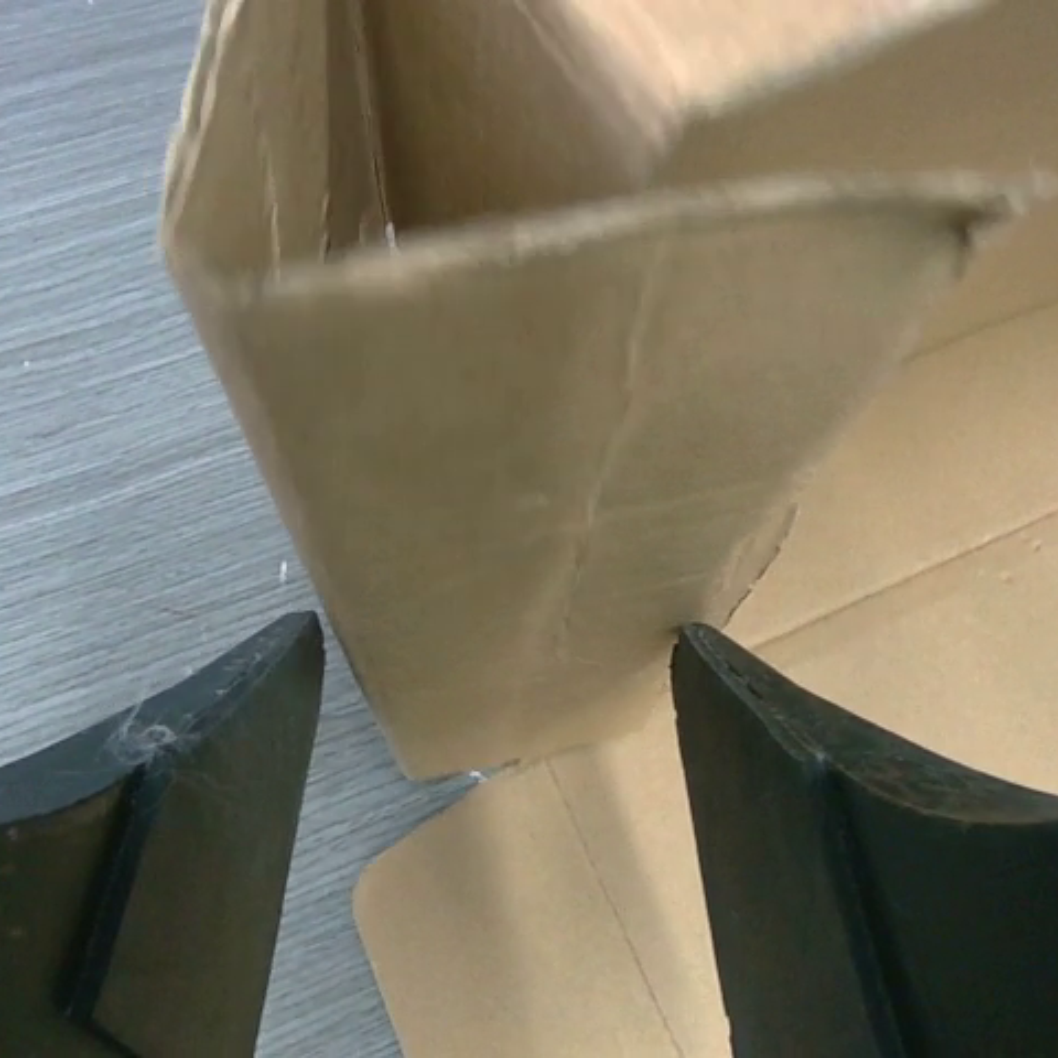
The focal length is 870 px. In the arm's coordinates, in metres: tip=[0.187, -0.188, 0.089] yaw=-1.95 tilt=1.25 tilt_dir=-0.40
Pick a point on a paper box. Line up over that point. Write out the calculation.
Paper box: at (988, 574)
Spot straight below the gripper: (471, 710)
Gap right in the image ≈ 0.145 m
Gap up in the image ≈ 0.041 m
Image right, in the arm's axes = (cos(yaw), sin(yaw)) = (cos(-1.95), sin(-1.95)) = (-0.370, -0.929)
Image up, in the arm's axes = (-sin(yaw), cos(yaw)) = (0.929, -0.370)
Move = gap right × image right + gap up × image up = 0.145 × (-0.370, -0.929) + 0.041 × (0.929, -0.370) = (-0.016, -0.150) m
Goal = tip + move = (0.187, -0.188) + (-0.016, -0.150) = (0.171, -0.338) m
Distance to move = √((-0.016)² + (-0.150)²) = 0.151 m
Lined up before the move (within 0.02 m)? 0.151 ≥ 0.02, so no
